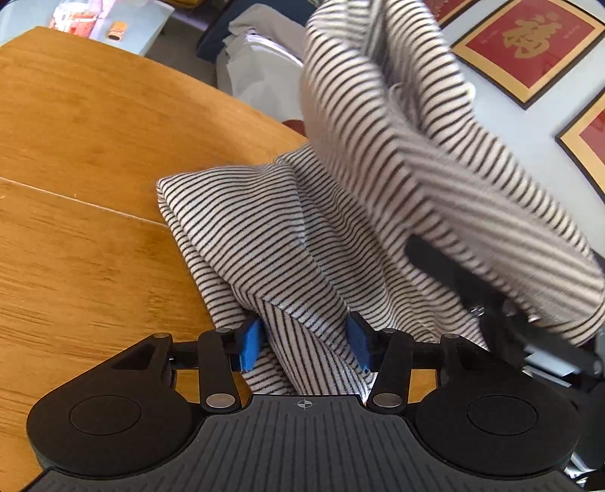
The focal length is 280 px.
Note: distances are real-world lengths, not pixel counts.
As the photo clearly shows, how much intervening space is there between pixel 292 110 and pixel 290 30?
1.43 meters

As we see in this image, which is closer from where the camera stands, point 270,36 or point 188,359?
point 188,359

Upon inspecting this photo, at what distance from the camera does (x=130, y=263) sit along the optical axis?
0.13 metres

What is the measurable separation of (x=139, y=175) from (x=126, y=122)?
0.06m

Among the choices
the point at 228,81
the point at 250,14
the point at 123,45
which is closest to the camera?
the point at 123,45

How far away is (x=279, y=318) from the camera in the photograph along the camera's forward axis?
0.416 ft

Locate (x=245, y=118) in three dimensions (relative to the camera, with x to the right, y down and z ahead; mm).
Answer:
(-73, -168, 330)

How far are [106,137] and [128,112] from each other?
0.05m

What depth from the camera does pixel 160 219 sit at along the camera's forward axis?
0.535ft

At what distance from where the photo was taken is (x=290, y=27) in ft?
5.29

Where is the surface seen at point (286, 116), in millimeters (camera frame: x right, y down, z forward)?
(-50, -395, 772)

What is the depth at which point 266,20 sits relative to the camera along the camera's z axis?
1511 millimetres

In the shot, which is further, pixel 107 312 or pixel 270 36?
pixel 270 36

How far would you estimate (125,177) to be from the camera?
6.23 inches

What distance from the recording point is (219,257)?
13.1cm

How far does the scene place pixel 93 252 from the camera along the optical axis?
0.12 meters

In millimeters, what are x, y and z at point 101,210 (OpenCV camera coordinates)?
(-117, -23, 134)

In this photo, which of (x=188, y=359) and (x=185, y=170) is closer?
(x=188, y=359)

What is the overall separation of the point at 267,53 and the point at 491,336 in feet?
4.98

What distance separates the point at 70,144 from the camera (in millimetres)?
134

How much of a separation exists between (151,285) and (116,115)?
156mm

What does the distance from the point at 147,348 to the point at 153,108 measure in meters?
0.23

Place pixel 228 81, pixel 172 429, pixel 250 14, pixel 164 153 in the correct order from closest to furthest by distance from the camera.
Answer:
pixel 172 429 → pixel 164 153 → pixel 228 81 → pixel 250 14
